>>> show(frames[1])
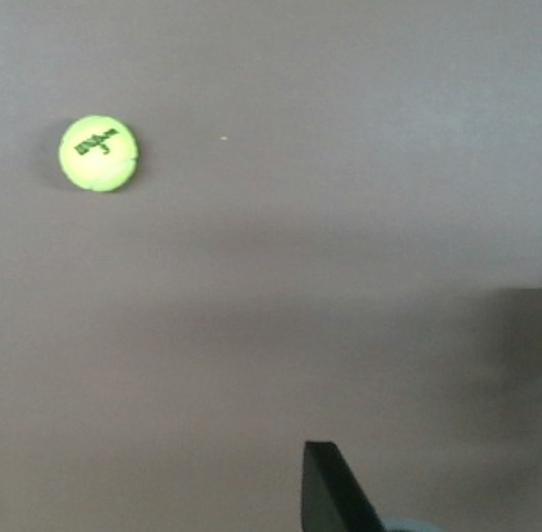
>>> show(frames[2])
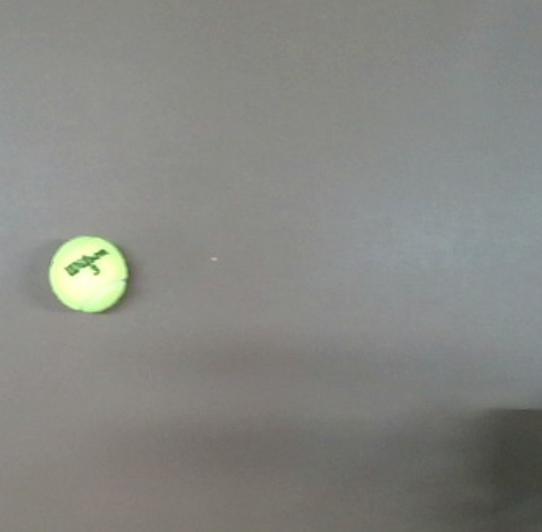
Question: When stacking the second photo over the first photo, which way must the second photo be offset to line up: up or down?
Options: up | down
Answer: up

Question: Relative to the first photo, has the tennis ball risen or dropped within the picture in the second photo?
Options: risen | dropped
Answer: dropped

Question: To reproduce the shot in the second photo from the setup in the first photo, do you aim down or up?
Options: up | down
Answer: up

